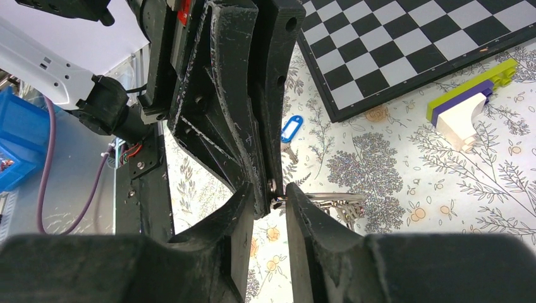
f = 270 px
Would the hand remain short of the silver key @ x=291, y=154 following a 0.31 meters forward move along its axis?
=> No.
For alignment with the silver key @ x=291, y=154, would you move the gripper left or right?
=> Right.
